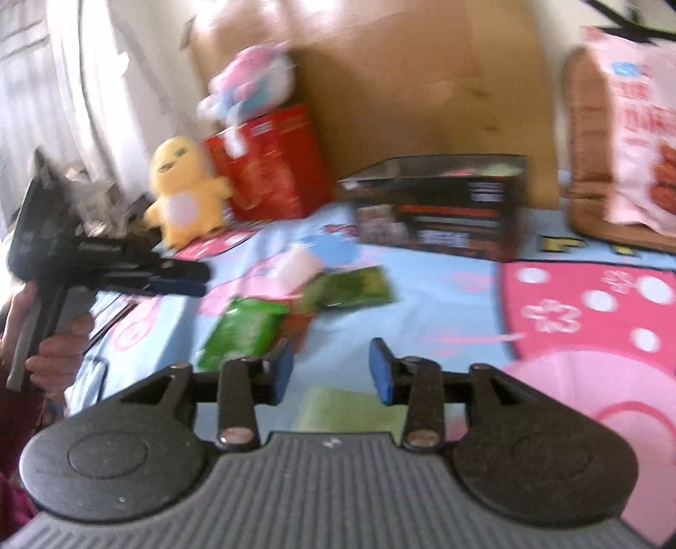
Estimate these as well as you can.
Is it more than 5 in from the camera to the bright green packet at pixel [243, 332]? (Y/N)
Y
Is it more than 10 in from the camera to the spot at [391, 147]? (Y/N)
Y
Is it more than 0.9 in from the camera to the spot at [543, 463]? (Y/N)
Y
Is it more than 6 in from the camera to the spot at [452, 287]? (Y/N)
Y
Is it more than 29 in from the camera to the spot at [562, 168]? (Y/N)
N
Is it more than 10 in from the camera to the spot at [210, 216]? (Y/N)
Y
